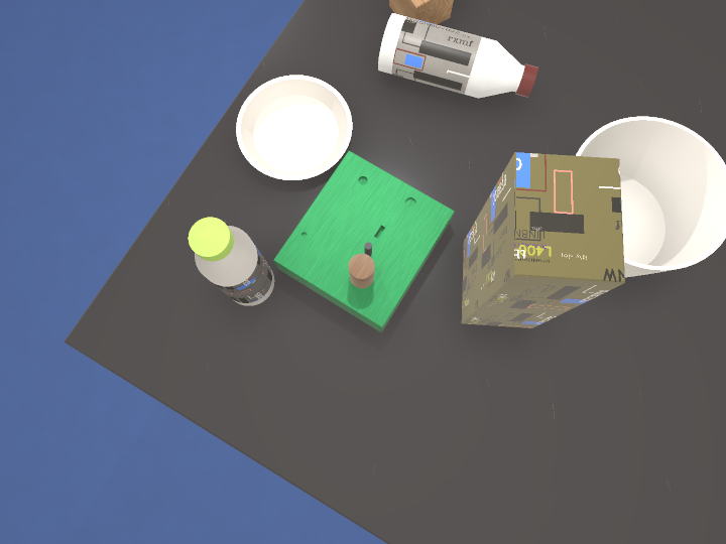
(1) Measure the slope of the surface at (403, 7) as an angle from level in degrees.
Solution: about 90°
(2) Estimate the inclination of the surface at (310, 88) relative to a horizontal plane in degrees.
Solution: about 54°
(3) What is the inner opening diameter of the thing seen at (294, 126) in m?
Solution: about 0.11 m
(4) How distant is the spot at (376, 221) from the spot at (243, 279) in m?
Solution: about 0.14 m
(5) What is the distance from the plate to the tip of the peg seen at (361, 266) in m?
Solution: about 0.04 m
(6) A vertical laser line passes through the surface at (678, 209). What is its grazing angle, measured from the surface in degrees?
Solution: about 9°
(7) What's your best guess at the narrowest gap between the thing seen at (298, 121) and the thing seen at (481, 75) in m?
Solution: about 0.05 m
